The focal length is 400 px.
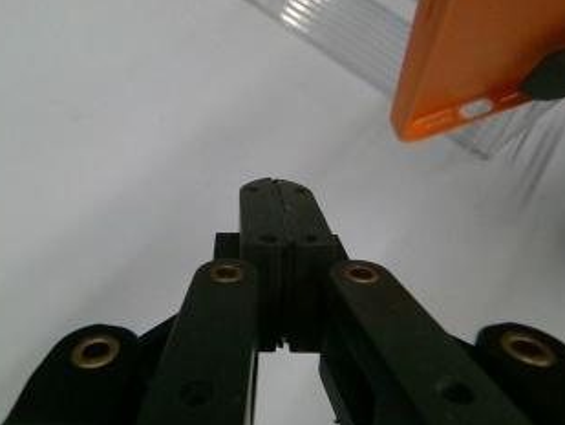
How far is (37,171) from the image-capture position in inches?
8.63

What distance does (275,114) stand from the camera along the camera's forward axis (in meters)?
0.28

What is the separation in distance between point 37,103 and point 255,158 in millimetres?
144

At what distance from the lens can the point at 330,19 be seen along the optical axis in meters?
0.34

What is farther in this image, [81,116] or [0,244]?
[81,116]

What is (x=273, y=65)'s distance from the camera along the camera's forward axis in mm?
305

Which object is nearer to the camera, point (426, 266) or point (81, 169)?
point (81, 169)

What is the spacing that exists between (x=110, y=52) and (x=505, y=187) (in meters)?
0.30

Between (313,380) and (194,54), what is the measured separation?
23.6cm

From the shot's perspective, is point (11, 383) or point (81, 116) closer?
point (11, 383)

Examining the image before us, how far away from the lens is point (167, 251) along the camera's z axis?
0.711 ft

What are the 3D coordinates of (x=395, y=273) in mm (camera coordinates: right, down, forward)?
(68, 37, 246)

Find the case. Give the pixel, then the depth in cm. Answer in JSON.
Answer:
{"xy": [500, 57], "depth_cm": 14.7}

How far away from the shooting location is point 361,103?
307 millimetres

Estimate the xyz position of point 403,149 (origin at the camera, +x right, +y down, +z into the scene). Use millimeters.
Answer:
(86, -46, 296)

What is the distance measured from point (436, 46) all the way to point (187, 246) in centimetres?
15.8

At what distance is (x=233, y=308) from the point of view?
0.07m

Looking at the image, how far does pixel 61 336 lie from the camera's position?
18.4cm
